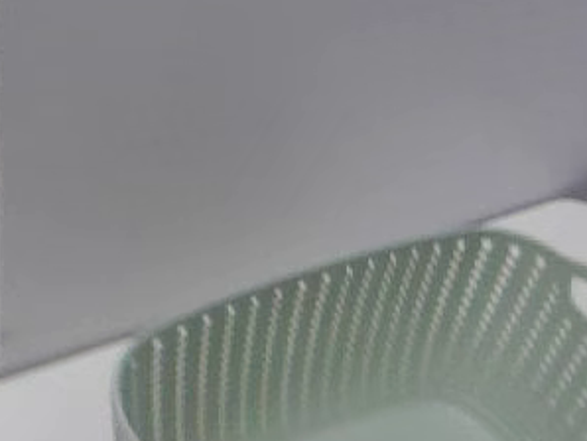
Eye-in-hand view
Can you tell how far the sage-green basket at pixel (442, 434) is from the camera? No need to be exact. The sage-green basket at pixel (442, 434) appears at a camera distance of 17 inches.
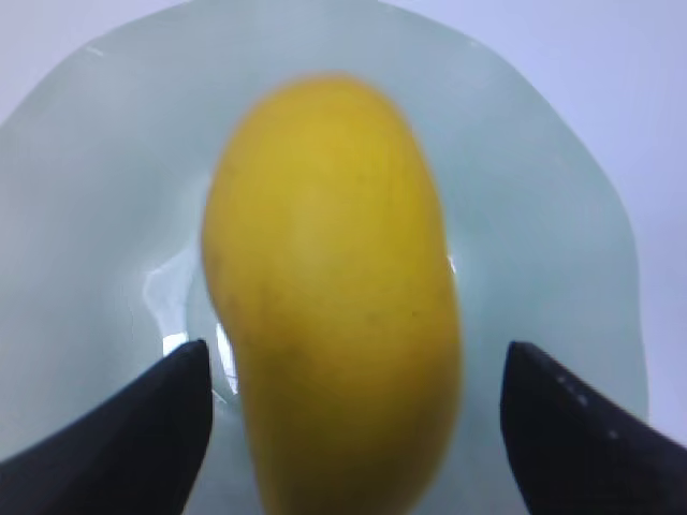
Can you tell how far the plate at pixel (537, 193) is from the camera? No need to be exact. The plate at pixel (537, 193) appears at a camera distance of 7 inches.
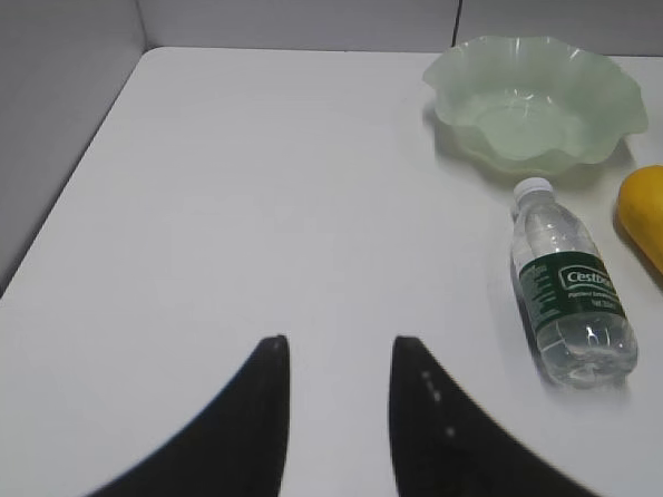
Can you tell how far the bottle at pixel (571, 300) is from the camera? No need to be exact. The bottle at pixel (571, 300) appears at a camera distance of 14 inches.
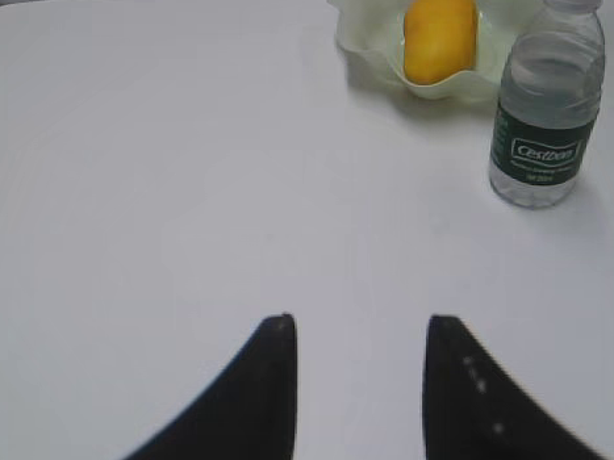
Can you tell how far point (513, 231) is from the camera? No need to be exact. Point (513, 231) appears at a camera distance of 17 inches.
